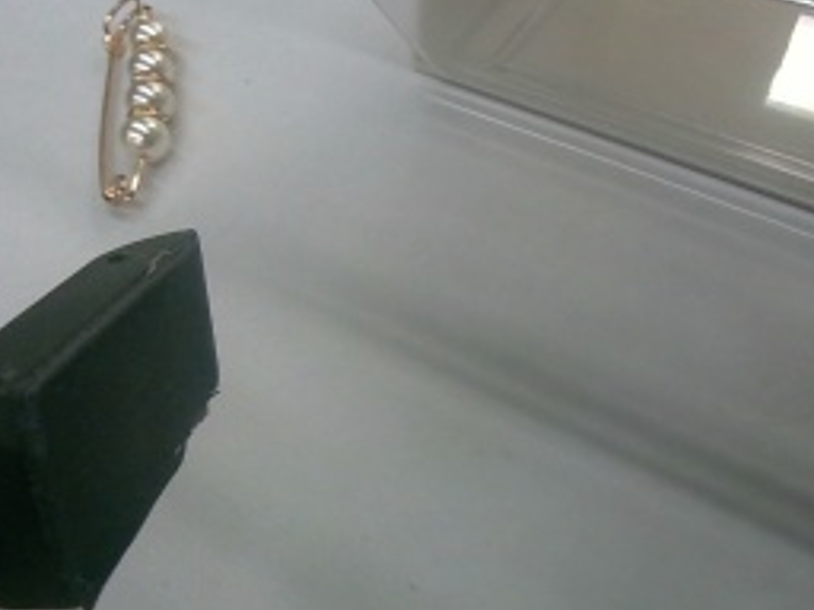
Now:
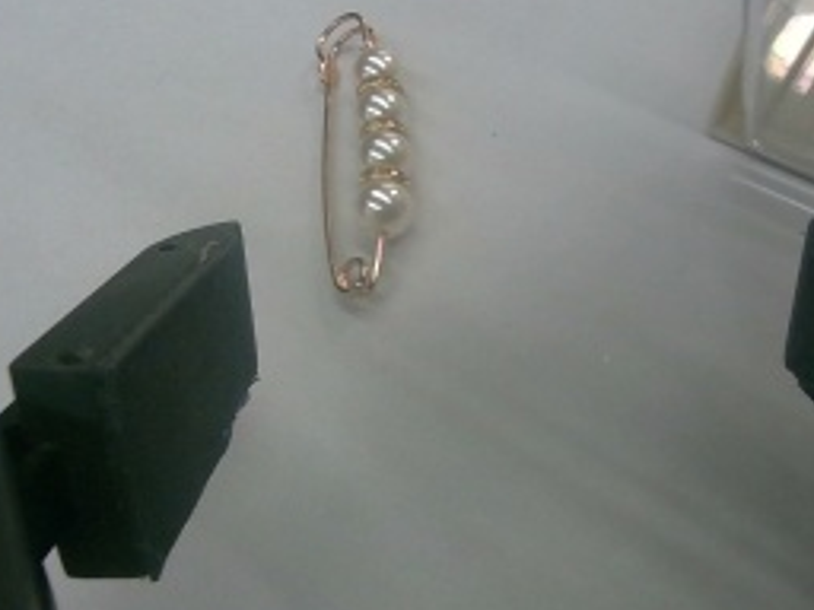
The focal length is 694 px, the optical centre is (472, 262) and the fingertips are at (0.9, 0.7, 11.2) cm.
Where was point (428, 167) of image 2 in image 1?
[191, 109]
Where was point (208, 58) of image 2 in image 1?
[12, 39]
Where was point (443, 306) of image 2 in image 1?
[191, 206]
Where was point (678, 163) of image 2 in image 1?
[390, 92]
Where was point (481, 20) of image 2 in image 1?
out of view
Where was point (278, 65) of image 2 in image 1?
[72, 40]
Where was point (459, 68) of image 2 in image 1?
[220, 32]
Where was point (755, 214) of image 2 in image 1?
[450, 126]
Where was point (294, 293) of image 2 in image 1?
[74, 208]
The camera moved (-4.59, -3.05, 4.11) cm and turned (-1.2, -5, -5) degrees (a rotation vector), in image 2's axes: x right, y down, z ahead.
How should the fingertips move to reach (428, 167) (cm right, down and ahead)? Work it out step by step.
Same point in image 1: (191, 109)
Lens distortion: small
Without the rotation = (191, 109) rotated by (1.2, 5, 5) degrees = (272, 78)
Parallax in x = 272 − 428 = -156 px
Pixels from centre = 272 − 472 = -200 px
Depth = (focal length × move right − pixels from centre × move ahead) ÷ parallax = (694 × (-4.59) − (-200) × 4.11) ÷ (-156) = (-3185.46 − (-822)) ÷ (-156) = -2363.46 ÷ (-156) = 15.2 cm
Right of the camera = (x − centre x) × depth ÷ focal length = (428 − 472) × 15.2 ÷ 694 = -1.0 cm
Down from the camera = (y − centre y) × depth ÷ focal length = (167 − 262) × 15.2 ÷ 694 = -2.1 cm
Offset = (right, down, depth) − fingertips = (-1.0, -2.1, 15.2) − (0.9, 0.7, 11.2) = (-1.9, -2.8, 4.0) cm
Is that point where the fingertips would close? no
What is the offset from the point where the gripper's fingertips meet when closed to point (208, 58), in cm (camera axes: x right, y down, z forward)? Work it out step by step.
Same point in image 1: (12, 39)
Lens distortion: small
Without the rotation = (12, 39) rotated by (1.2, 5, 5) degrees = (112, -1)
Parallax in x = 112 − 208 = -96 px
Pixels from centre = 112 − 472 = -360 px
Depth = (focal length × move right − pixels from centre × move ahead) ÷ parallax = (694 × (-4.59) − (-360) × 4.11) ÷ (-96) = (-3185.46 − (-1479.6)) ÷ (-96) = -1705.86 ÷ (-96) = 17.8 cm
Right of the camera = (x − centre x) × depth ÷ focal length = (208 − 472) × 17.8 ÷ 694 = -6.8 cm
Down from the camera = (y − centre y) × depth ÷ focal length = (58 − 262) × 17.8 ÷ 694 = -5.2 cm
Offset = (right, down, depth) − fingertips = (-6.8, -5.2, 17.8) − (0.9, 0.7, 11.2) = (-7.7, -5.9, 6.6) cm
Is that point where the fingertips would close? no
